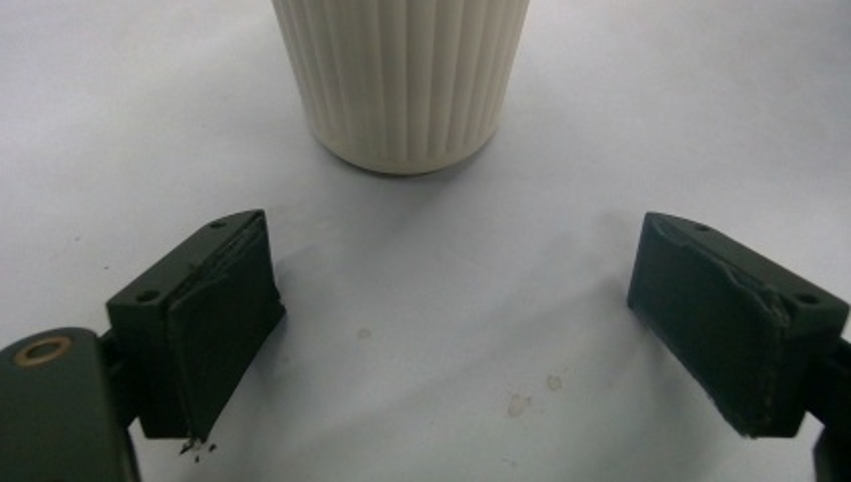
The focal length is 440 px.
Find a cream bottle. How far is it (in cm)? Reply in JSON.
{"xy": [402, 83], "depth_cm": 8.9}
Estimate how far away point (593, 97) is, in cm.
13.1
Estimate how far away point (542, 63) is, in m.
0.137
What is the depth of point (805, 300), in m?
0.060
